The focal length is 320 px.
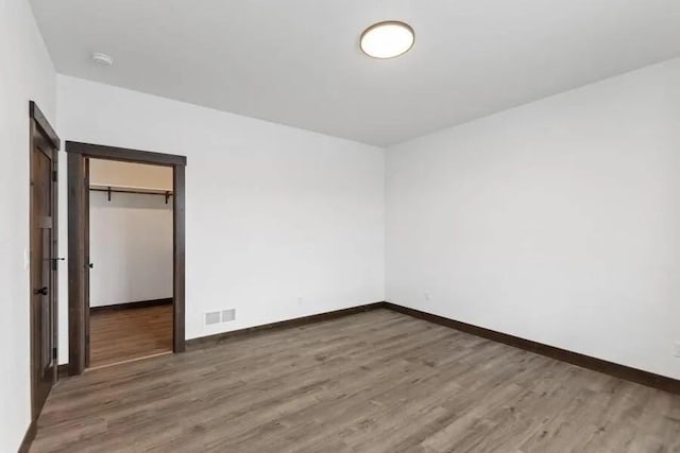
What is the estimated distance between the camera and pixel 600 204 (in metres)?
3.07

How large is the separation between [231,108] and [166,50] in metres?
1.23

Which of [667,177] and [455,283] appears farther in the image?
[455,283]

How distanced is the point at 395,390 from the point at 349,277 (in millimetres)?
2482

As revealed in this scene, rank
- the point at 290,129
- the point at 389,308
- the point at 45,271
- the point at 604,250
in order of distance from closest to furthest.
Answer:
the point at 45,271 < the point at 604,250 < the point at 290,129 < the point at 389,308

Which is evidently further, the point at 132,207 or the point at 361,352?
the point at 132,207

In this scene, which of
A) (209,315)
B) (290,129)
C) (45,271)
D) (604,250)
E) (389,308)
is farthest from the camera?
(389,308)

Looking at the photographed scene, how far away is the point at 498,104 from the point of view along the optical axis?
3.65 meters

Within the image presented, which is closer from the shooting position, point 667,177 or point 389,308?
point 667,177

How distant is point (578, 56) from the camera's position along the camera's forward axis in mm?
2672

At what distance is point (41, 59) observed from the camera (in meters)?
2.41

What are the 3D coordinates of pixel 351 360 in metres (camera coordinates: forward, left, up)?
(3.35, -0.12, -1.39)

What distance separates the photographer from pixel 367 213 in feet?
17.5

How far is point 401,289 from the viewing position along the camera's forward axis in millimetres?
5207

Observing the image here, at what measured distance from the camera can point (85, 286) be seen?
310 centimetres

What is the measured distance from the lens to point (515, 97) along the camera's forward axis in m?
3.45

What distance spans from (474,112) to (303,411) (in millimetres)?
3672

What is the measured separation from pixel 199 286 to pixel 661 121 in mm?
4731

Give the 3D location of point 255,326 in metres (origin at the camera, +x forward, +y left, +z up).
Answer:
(4.12, 1.08, -1.27)

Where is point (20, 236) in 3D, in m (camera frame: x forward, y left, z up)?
(1.91, 1.88, -0.06)

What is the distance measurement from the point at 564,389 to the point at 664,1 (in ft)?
9.48

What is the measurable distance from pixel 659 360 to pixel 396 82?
336 cm

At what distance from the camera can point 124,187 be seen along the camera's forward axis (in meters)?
5.32
